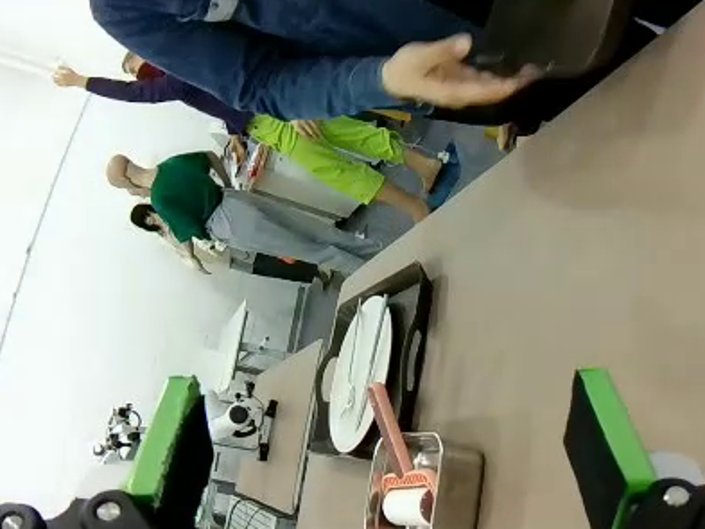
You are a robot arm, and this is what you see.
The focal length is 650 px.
farther of the spot at pixel column 626, row 72 and the spot at pixel column 323, row 485 - The spot at pixel column 323, row 485.
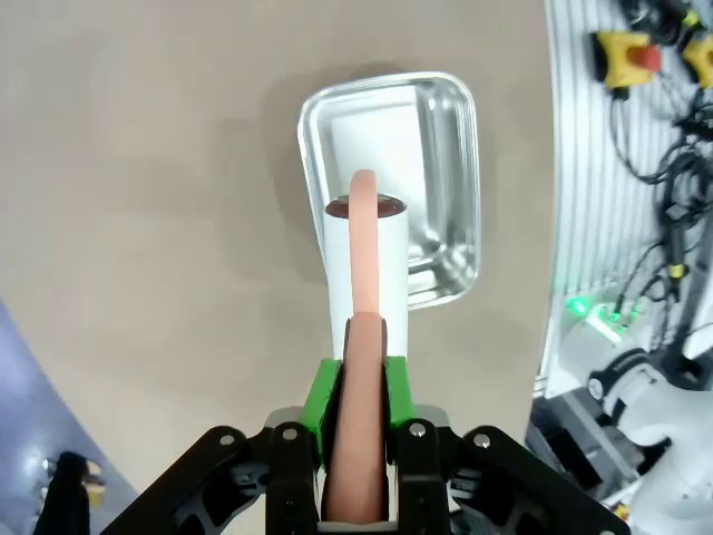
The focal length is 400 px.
farther of the spot at pixel column 340, row 23 and the spot at pixel column 627, row 41 - The spot at pixel column 627, row 41.
